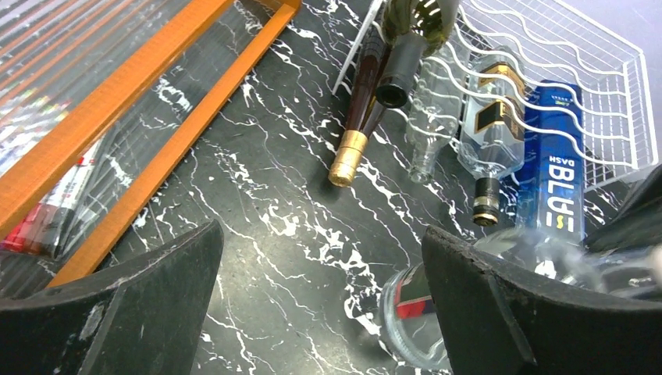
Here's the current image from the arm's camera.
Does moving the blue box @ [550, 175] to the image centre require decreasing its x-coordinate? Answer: yes
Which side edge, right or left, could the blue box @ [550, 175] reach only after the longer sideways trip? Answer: left
